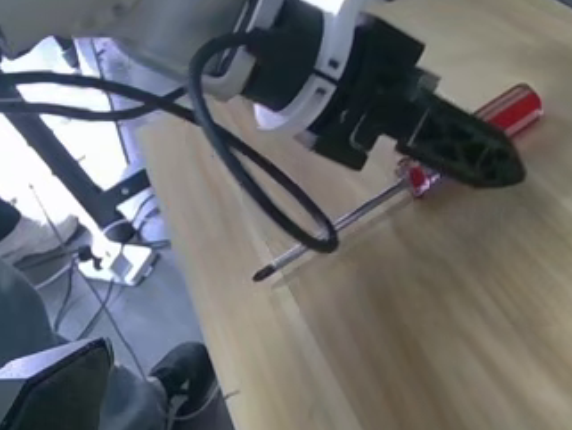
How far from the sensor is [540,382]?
0.281 metres

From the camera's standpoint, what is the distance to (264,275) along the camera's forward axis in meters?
0.390

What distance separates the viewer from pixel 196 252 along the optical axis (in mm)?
434

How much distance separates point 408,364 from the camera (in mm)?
314

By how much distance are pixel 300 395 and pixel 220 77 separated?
0.148m

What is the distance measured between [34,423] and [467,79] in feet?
1.346

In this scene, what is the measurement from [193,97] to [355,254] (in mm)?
134

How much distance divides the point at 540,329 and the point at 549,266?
0.113ft

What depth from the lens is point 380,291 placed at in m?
0.352

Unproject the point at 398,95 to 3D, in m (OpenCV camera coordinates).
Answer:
(0.051, -0.053, 0.326)

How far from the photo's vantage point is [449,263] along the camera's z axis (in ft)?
1.137

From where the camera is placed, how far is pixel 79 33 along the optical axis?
0.279m

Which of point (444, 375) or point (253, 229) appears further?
point (253, 229)

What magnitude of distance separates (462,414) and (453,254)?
0.297 feet

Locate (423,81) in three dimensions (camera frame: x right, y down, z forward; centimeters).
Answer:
(6.4, -6.2, 33.7)

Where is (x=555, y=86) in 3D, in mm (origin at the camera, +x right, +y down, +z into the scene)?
(152, -72, 406)

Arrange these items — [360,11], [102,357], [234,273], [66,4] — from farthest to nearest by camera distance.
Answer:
[234,273], [360,11], [66,4], [102,357]

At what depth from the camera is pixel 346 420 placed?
1.006 ft

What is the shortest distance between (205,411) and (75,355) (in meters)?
1.126

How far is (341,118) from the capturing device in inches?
12.88

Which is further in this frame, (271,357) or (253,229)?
(253,229)

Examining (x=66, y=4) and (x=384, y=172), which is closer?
(x=66, y=4)

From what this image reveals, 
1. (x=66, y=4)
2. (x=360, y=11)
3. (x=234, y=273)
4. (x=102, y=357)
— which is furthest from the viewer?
(x=234, y=273)
